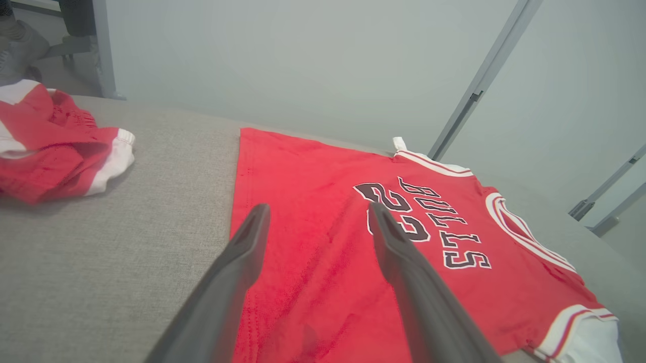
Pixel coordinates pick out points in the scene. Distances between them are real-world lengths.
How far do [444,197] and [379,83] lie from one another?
1.418ft

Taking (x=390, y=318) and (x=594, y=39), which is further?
(x=594, y=39)

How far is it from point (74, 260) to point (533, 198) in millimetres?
754

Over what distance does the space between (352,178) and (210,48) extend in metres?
0.484

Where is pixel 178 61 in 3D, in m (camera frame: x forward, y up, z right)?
(0.574, 0.270, -0.334)

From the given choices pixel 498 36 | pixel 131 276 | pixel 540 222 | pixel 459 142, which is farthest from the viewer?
pixel 459 142

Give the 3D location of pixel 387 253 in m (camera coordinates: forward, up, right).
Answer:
(0.082, -0.026, 0.022)

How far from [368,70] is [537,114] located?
2.116ft

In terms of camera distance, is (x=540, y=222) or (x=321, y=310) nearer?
(x=321, y=310)

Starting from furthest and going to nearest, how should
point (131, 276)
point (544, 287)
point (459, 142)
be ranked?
1. point (459, 142)
2. point (544, 287)
3. point (131, 276)

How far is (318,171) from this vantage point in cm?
32.0

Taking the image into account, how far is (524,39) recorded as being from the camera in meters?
0.679

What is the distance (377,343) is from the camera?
0.173m

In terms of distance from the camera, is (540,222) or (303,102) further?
(303,102)

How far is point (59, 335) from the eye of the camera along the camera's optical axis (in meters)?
0.128

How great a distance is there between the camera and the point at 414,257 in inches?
2.98

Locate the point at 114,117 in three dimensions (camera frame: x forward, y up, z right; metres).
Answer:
(0.305, 0.074, -0.259)

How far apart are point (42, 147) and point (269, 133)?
0.233m

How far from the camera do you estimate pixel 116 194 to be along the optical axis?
20.9cm

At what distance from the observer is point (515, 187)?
1.884ft

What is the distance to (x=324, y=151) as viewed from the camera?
37.6 centimetres

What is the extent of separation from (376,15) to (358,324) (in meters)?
0.644

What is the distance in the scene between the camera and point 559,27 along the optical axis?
66.5cm
